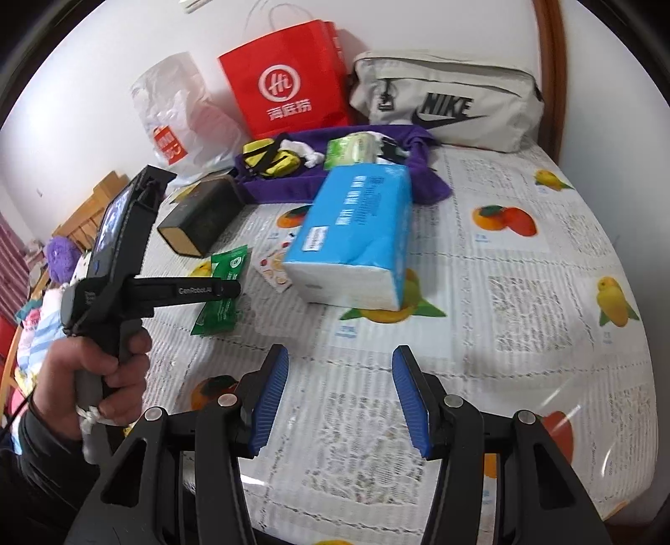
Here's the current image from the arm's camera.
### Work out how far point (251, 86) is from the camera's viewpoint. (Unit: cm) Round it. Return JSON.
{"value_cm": 40}

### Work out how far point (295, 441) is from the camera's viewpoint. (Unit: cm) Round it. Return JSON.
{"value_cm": 16}

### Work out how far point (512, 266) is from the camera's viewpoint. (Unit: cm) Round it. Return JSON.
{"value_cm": 21}

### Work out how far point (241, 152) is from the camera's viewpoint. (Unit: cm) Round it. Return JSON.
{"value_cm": 52}

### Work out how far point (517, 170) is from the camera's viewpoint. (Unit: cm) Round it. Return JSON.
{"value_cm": 31}

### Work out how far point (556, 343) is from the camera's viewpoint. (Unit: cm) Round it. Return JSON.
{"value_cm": 16}

